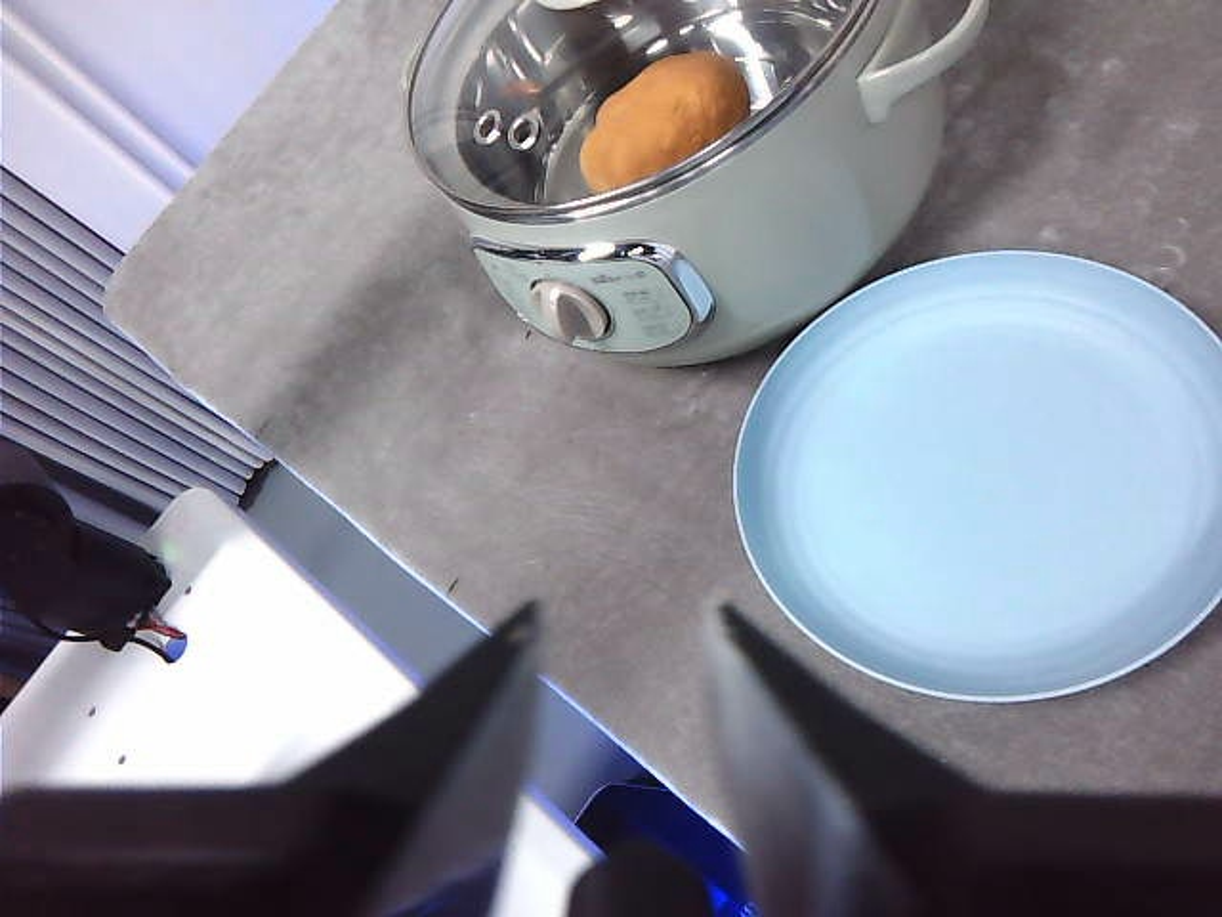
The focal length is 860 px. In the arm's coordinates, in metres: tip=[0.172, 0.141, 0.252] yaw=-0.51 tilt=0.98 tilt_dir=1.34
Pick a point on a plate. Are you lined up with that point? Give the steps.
Plate: pixel (978, 463)
Spot straight below the gripper: (864, 843)
Error right in the picture ≈ 0.070 m
Error up in the picture ≈ 0.145 m
Picture right, in the arm's axes = (cos(yaw), sin(yaw)) = (cos(-0.51), sin(-0.51)) = (0.873, -0.488)
Picture up, in the arm's axes = (-sin(yaw), cos(yaw)) = (0.488, 0.873)
Move = error right · picture right + error up · picture up = 0.070 · (0.873, -0.488) + 0.145 · (0.488, 0.873) = (0.132, 0.092) m
New position = tip + move = (0.172, 0.141) + (0.132, 0.092) = (0.304, 0.233) m
Length of the move = √(0.132² + 0.092²) = 0.161 m
Lined up (within 0.02 m)? 0.161 ≥ 0.02, so no
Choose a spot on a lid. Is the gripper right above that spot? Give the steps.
Lid: pixel (516, 75)
Spot straight below the gripper: (864, 843)
Error right in the picture ≈ -0.117 m
Error up in the picture ≈ 0.372 m
Picture right, in the arm's axes = (cos(yaw), sin(yaw)) = (cos(-0.51), sin(-0.51)) = (0.873, -0.488)
Picture up, in the arm's axes = (-sin(yaw), cos(yaw)) = (0.488, 0.873)
Move = error right · picture right + error up · picture up = -0.117 · (0.873, -0.488) + 0.372 · (0.488, 0.873) = (0.079, 0.382) m
New position = tip + move = (0.172, 0.141) + (0.079, 0.382) = (0.251, 0.523) m
Length of the move = √(0.079² + 0.382²) = 0.390 m
Lined up (within 0.02 m)? 0.390 ≥ 0.02, so no
